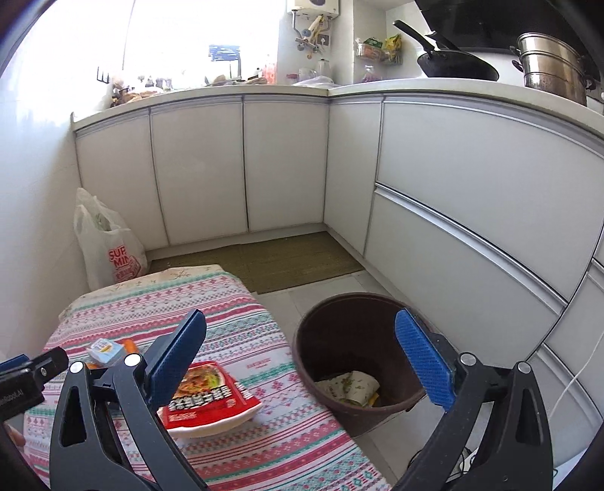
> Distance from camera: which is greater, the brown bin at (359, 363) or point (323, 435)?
brown bin at (359, 363)
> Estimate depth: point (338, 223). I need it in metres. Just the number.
1.100
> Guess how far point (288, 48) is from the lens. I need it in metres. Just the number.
1.141
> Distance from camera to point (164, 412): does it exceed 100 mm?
Yes
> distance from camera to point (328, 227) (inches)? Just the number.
51.1
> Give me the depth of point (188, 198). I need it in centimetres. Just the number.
92.6
